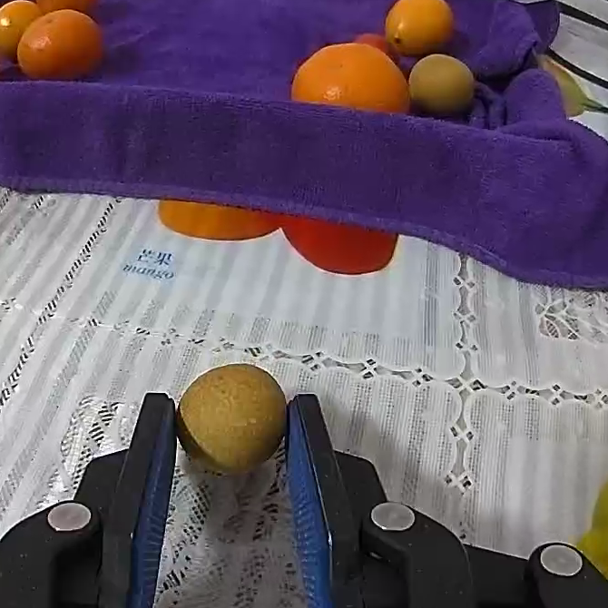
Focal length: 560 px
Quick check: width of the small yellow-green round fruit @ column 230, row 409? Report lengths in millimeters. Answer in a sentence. The width of the small yellow-green round fruit @ column 230, row 409 is 22 millimeters.
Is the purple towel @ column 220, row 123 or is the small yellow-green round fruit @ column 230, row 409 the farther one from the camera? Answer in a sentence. Out of the purple towel @ column 220, row 123 and the small yellow-green round fruit @ column 230, row 409, the one further from the camera is the purple towel.
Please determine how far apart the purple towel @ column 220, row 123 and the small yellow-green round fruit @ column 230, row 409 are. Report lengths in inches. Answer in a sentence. From the purple towel @ column 220, row 123 to the small yellow-green round fruit @ column 230, row 409 it is 4 inches.
